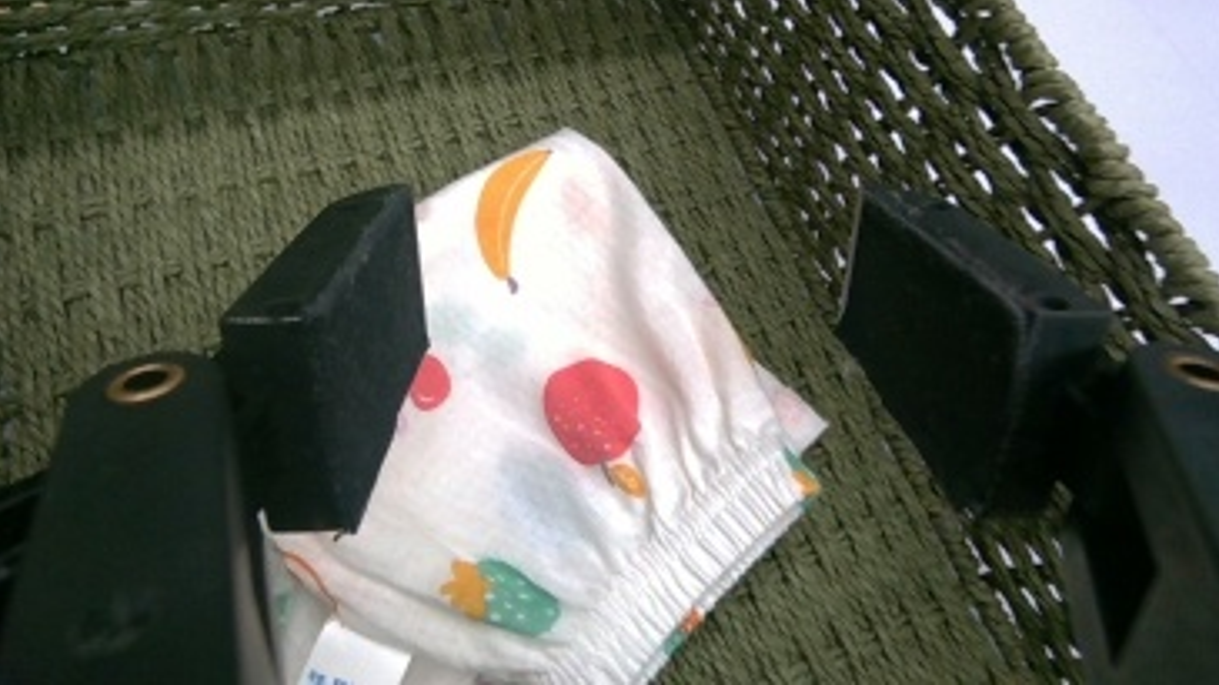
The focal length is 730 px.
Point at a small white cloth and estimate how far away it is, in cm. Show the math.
Location: (592, 422)
Edges: (361, 629), (694, 267)
Size in the image = sqrt((694 - 361)**2 + (629 - 267)**2) = 492 px
Real size ~ 12.9 cm
Distance from the camera = focal length * real size / size in the image = 730 * 12.9 / 492 = 19.1 cm
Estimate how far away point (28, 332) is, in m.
0.202
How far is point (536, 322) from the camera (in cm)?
21.4
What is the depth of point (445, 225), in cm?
21.2
